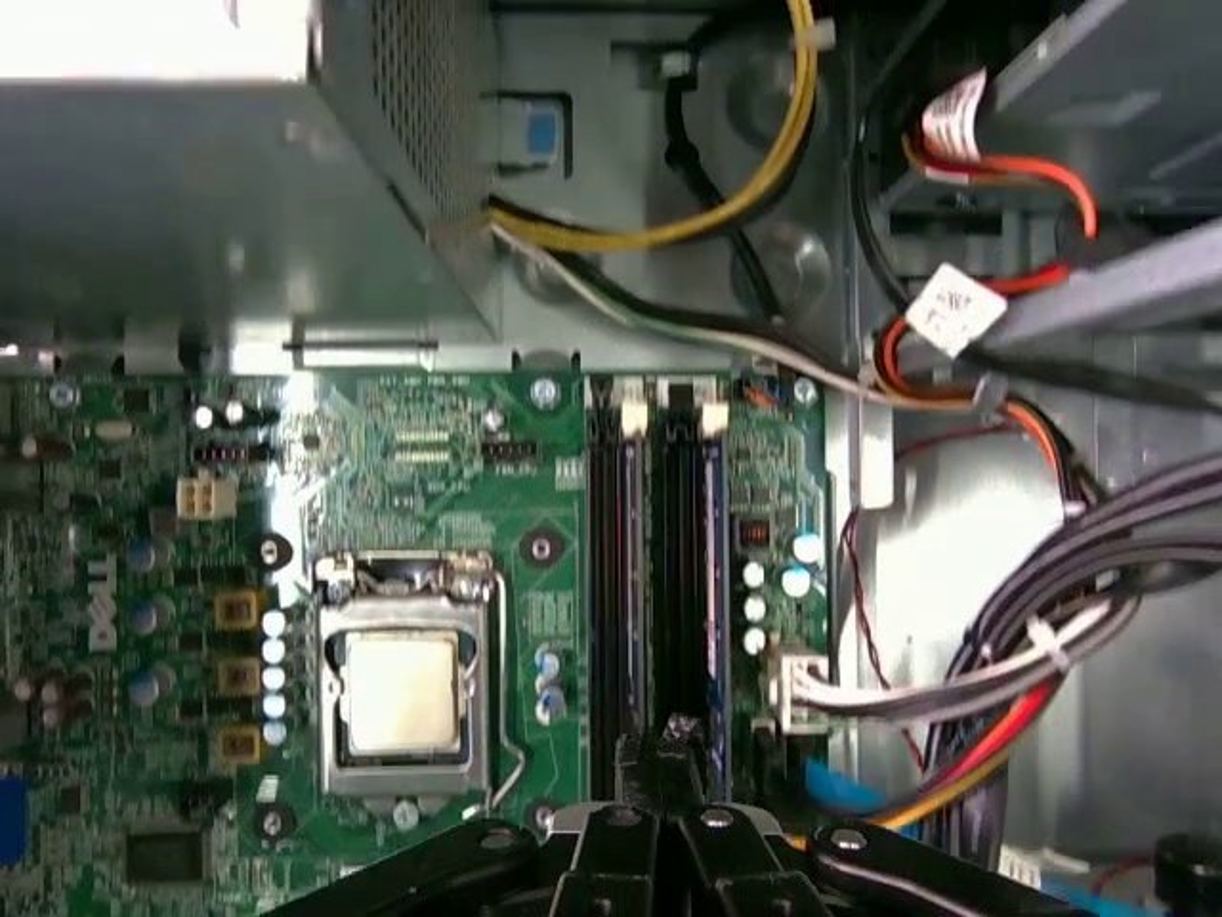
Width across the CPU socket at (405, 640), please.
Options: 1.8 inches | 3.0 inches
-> 1.8 inches
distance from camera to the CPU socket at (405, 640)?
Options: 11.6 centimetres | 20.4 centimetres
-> 20.4 centimetres
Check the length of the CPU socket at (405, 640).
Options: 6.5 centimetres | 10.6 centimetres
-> 6.5 centimetres
